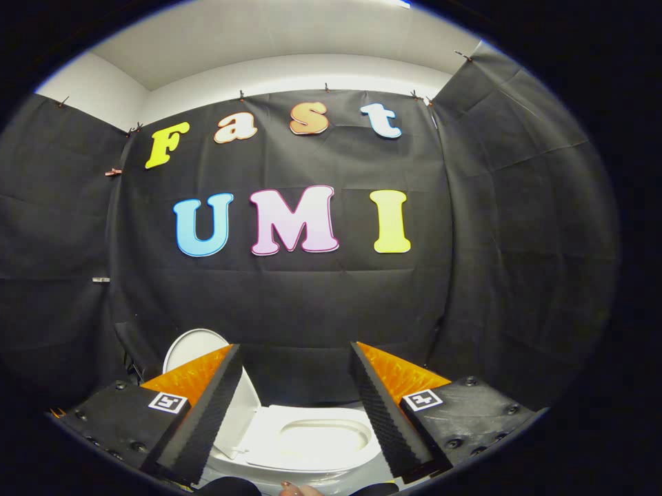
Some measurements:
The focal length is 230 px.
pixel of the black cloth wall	(292, 310)
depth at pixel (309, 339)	90 cm
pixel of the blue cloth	not in the image
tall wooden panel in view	0
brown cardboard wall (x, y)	no brown cardboard wall visible
